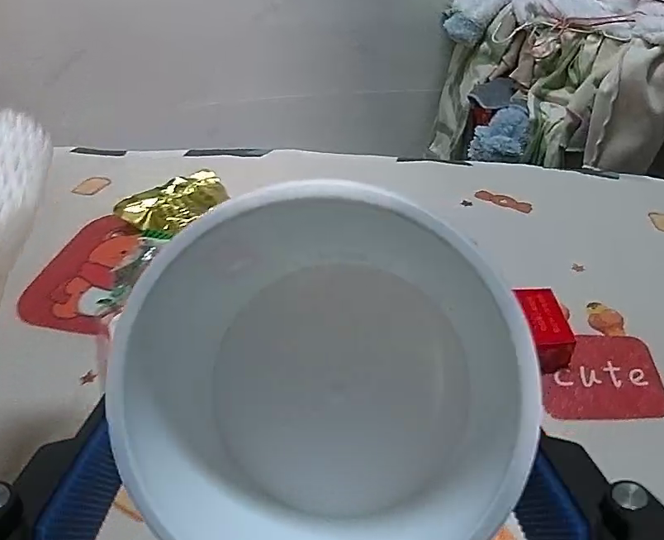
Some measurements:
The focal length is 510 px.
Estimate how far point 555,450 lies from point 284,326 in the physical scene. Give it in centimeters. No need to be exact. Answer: About 6 centimeters apart.
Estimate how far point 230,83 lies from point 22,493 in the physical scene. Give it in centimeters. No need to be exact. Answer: About 122 centimeters apart.
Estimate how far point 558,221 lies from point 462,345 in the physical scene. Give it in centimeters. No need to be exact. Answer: About 41 centimeters apart.
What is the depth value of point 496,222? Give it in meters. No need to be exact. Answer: The camera is 0.46 meters from point 496,222.
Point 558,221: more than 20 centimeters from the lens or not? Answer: yes
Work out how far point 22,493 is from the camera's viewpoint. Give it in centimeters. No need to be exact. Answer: Estimated at 7 centimeters.
